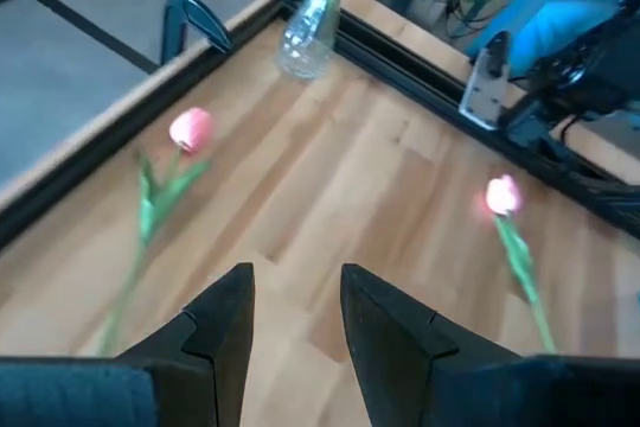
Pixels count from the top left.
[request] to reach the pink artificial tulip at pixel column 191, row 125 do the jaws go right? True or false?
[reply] False.
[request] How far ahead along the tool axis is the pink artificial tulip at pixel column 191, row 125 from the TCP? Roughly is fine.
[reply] Around 28 cm to go.
